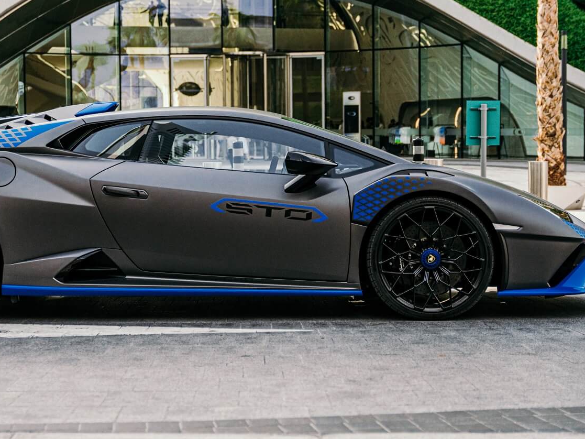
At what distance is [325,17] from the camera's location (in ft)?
123

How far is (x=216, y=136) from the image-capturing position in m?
6.34

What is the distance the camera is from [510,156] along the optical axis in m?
35.6

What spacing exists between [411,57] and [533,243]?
31.5 m

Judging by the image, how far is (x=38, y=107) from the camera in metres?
36.2

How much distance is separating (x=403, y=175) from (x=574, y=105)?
100 feet

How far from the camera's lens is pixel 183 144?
632 centimetres

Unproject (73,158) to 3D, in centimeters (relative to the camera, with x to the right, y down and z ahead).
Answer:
(-144, -40, 621)

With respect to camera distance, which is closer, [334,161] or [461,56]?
[334,161]

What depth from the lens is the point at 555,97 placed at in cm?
1840

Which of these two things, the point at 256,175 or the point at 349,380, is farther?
the point at 256,175

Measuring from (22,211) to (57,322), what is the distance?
0.81 meters

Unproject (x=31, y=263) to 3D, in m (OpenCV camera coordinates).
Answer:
(-1.68, 0.28, 6.05)

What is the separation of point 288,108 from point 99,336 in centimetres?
3197

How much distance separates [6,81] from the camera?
36.0 meters

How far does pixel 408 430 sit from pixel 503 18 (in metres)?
33.7

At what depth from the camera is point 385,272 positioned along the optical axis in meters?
6.24

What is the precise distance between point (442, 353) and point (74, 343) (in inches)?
84.3

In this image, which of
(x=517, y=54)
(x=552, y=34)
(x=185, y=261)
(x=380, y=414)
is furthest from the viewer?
(x=517, y=54)

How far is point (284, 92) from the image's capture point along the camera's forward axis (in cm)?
3720

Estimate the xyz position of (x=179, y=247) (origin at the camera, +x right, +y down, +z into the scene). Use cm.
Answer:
(-72, 18, 609)

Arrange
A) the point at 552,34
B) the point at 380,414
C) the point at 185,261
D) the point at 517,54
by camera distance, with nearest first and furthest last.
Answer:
the point at 380,414 < the point at 185,261 < the point at 552,34 < the point at 517,54

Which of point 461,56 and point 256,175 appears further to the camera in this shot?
point 461,56
